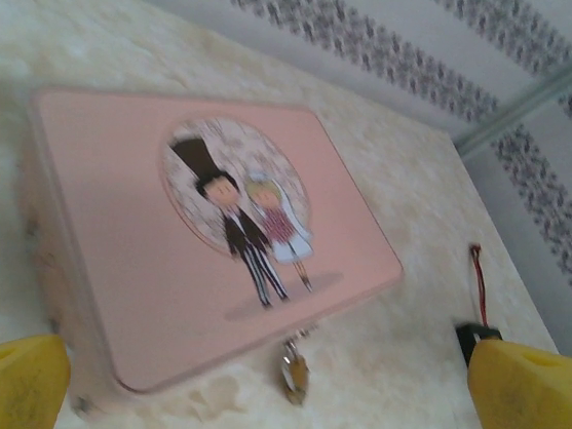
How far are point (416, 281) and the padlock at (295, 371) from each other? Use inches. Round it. 10 inches
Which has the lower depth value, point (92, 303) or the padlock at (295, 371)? point (92, 303)
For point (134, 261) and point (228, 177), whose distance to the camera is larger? point (228, 177)
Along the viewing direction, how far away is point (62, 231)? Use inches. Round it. 7 inches
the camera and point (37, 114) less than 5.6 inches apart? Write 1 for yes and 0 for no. 0
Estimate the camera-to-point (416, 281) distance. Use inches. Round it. 20 inches
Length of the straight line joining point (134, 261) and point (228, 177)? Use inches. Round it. 4 inches
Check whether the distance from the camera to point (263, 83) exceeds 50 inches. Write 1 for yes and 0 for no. 0
